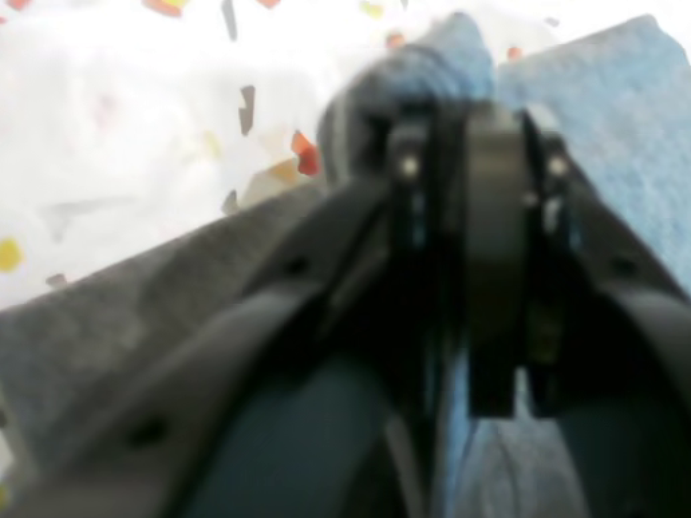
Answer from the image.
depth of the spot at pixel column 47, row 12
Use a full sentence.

In this image, the depth of the spot at pixel column 47, row 12 is roughly 21.3 centimetres.

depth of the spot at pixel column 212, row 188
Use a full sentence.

In this image, the depth of the spot at pixel column 212, row 188 is roughly 22.8 centimetres.

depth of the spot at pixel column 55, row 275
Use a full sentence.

In this image, the depth of the spot at pixel column 55, row 275 is roughly 21.1 centimetres.

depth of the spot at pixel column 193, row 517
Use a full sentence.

In this image, the depth of the spot at pixel column 193, row 517 is roughly 6.3 centimetres.

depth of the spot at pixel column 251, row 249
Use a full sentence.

In this image, the depth of the spot at pixel column 251, row 249 is roughly 22.8 centimetres.

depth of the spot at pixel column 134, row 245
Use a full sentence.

In this image, the depth of the spot at pixel column 134, row 245 is roughly 21.9 centimetres.

